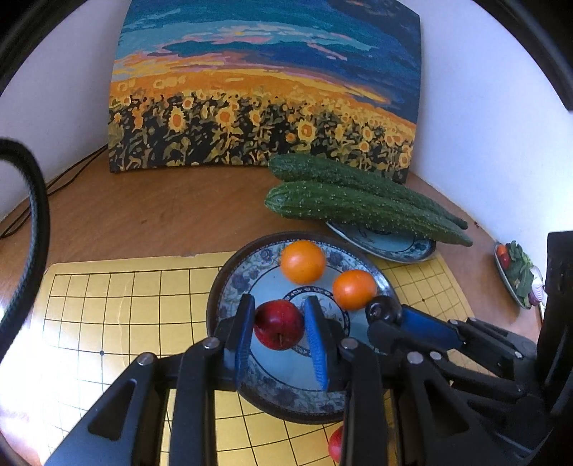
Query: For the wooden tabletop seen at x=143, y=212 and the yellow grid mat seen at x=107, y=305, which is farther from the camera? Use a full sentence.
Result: For the wooden tabletop seen at x=143, y=212 versus the yellow grid mat seen at x=107, y=305, the deeper object is the wooden tabletop.
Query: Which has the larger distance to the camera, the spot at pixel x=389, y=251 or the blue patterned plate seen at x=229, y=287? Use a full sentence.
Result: In terms of distance to the camera, between the spot at pixel x=389, y=251 and the blue patterned plate seen at x=229, y=287 the larger belongs to the spot at pixel x=389, y=251.
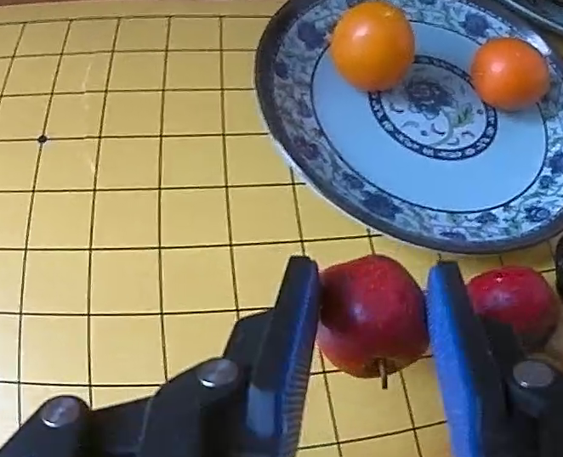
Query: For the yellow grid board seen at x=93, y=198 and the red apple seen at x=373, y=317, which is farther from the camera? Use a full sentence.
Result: For the yellow grid board seen at x=93, y=198 versus the red apple seen at x=373, y=317, the deeper object is the yellow grid board.
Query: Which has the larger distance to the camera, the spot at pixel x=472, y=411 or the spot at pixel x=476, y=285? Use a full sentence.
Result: In terms of distance to the camera, between the spot at pixel x=472, y=411 and the spot at pixel x=476, y=285 the larger belongs to the spot at pixel x=476, y=285.
